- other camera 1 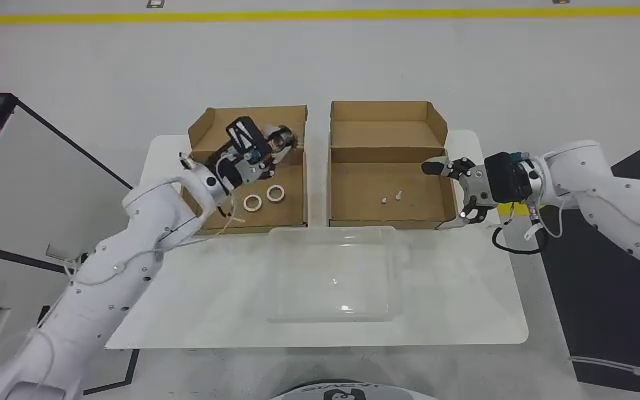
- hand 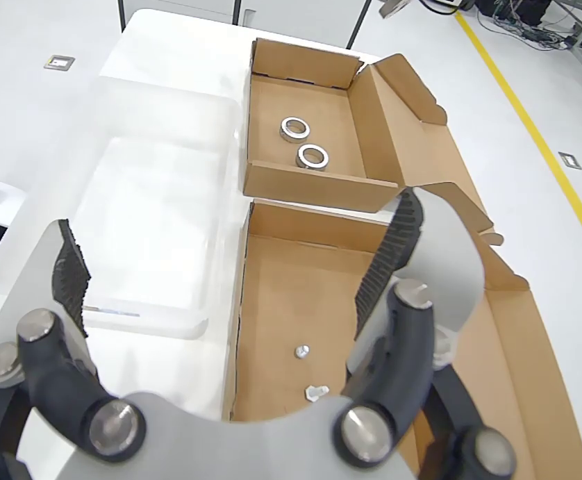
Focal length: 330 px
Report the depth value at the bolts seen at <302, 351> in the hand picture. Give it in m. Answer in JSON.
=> {"answer_m": 0.380}
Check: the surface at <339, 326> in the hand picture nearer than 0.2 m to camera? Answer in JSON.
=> {"answer": false}
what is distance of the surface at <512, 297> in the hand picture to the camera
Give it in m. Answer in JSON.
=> {"answer_m": 0.555}
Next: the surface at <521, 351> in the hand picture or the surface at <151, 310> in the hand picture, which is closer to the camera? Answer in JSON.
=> {"answer": "surface at <151, 310> in the hand picture"}
